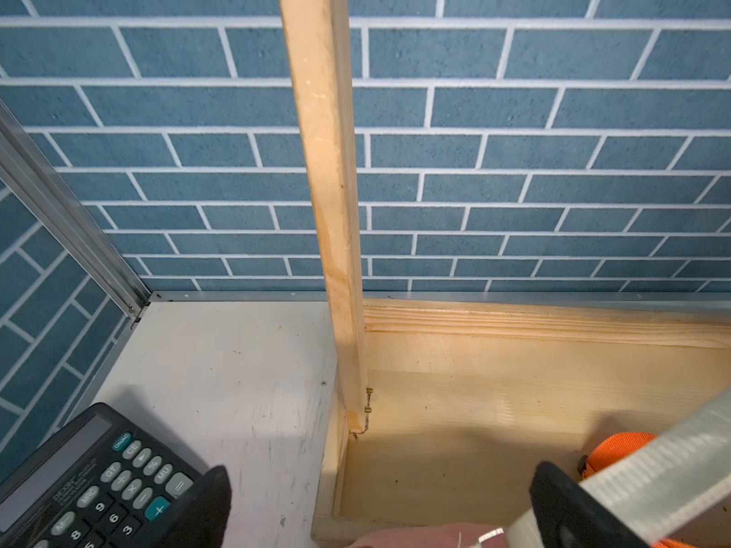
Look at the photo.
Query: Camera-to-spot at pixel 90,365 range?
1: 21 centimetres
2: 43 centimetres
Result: 2
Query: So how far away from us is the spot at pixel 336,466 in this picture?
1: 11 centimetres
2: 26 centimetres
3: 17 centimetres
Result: 2
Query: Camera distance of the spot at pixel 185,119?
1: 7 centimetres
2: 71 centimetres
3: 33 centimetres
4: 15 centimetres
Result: 3
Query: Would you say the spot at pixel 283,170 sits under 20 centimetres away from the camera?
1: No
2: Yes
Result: 1
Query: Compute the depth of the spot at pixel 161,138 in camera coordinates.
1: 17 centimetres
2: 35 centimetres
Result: 2
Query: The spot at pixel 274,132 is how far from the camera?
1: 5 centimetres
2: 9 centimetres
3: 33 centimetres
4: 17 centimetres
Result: 3
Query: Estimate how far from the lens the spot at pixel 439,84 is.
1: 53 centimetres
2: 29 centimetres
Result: 2
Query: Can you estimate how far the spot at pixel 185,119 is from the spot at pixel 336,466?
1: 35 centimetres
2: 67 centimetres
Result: 1
